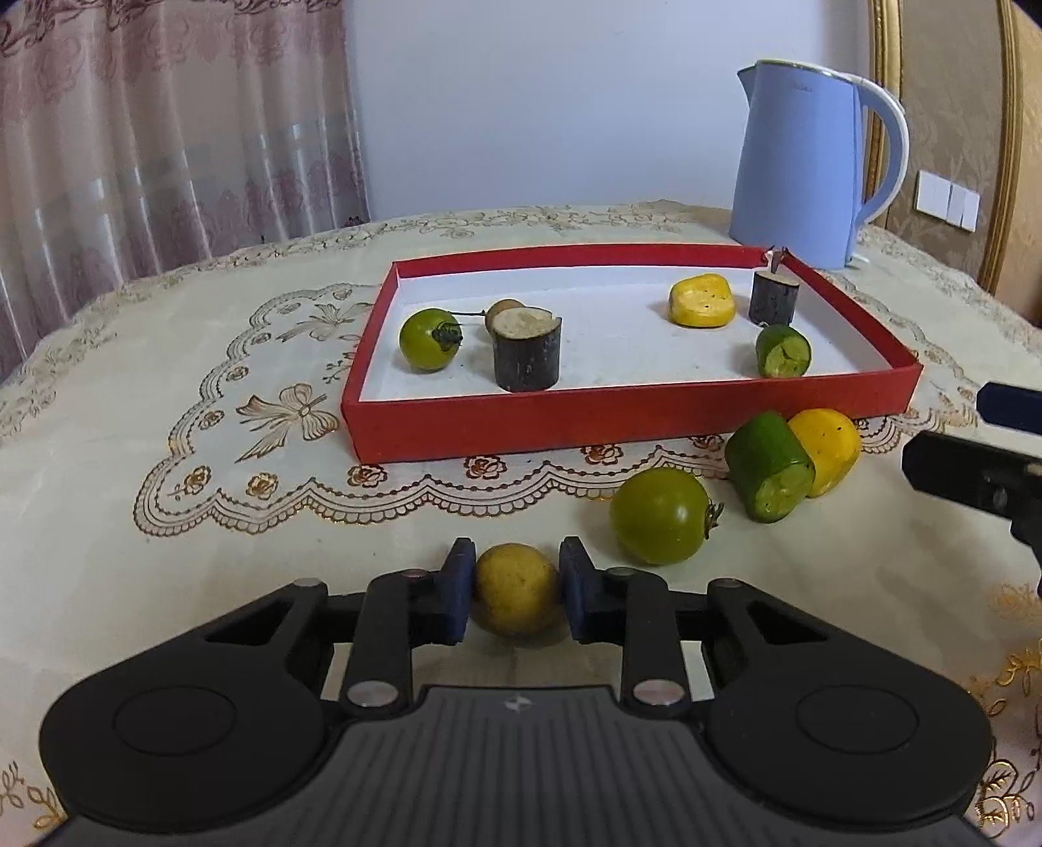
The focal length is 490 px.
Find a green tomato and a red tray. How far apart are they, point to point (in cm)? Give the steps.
Green tomato: at (661, 514), depth: about 15.3 cm
Red tray: at (624, 420), depth: about 20.7 cm
Gap across the image: about 3.2 cm
Depth gap = 20.7 - 15.3 = 5.4 cm
Distance = sqrt(gap across the image^2 + depth gap^2) = sqrt(3.2^2 + 5.4^2) = 6.3 cm
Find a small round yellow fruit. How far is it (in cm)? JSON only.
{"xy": [515, 586], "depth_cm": 12.4}
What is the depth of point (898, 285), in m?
0.416
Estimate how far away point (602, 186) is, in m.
1.080
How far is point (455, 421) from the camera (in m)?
0.201
